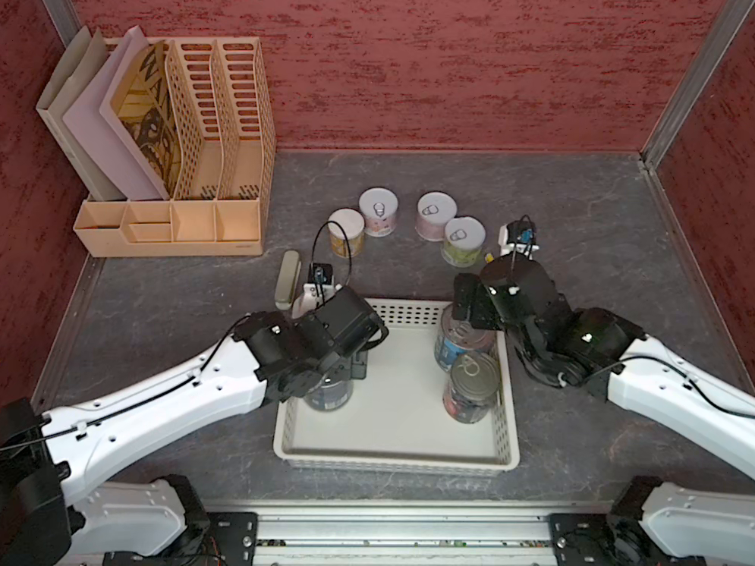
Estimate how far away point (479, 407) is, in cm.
80.3
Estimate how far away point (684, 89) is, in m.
1.107
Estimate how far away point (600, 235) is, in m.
1.100
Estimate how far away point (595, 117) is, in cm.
119.6
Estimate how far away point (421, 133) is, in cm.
123.9
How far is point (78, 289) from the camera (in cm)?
106.4
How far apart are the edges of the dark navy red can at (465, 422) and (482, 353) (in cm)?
11.1
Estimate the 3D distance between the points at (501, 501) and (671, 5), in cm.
88.8
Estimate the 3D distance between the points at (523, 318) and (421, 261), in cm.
47.1
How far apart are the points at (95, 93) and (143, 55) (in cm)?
13.3
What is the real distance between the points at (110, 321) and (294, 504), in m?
0.451
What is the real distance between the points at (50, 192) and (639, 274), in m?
1.091
